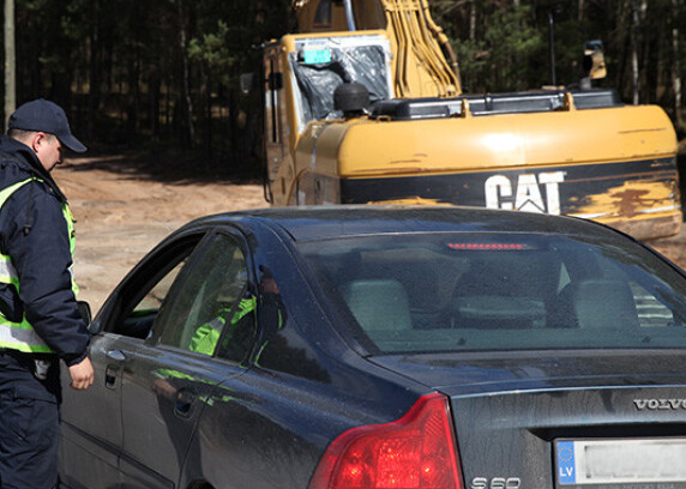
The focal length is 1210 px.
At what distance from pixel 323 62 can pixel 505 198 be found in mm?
3935

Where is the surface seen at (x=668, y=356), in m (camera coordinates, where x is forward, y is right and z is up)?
(3.27, 0.88, -0.30)

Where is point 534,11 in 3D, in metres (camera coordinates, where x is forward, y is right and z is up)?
(46.07, 7.27, 8.86)

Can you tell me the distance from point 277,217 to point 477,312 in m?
0.88

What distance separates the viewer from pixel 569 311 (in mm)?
3747

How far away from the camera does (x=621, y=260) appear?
4.14m

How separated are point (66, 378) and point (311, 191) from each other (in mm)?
6235

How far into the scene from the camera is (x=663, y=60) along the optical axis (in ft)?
156

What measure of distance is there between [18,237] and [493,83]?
3468 centimetres

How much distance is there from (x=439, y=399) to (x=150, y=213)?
90.6ft

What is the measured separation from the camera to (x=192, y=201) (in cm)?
3378

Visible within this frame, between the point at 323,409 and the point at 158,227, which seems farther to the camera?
the point at 158,227

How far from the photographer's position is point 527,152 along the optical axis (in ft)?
32.9

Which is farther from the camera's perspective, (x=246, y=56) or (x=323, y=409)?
(x=246, y=56)

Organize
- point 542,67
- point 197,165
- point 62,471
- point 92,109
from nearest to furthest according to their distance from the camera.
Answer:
point 62,471
point 542,67
point 197,165
point 92,109

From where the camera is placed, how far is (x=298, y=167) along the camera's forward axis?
1188 cm

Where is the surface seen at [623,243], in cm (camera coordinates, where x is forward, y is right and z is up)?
(430, 99, 0)

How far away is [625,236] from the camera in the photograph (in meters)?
4.39

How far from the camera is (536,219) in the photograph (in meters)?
4.37

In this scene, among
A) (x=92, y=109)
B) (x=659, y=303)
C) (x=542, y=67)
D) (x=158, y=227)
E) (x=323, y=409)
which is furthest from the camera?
(x=92, y=109)

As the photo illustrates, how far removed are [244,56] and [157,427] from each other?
133ft

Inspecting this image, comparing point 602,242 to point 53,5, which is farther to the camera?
point 53,5

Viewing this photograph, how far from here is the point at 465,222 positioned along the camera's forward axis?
419 centimetres
